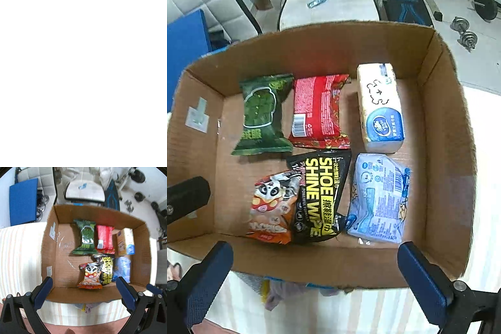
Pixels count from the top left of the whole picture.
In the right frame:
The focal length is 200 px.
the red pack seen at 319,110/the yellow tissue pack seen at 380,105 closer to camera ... The yellow tissue pack
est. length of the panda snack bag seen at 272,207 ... 8 cm
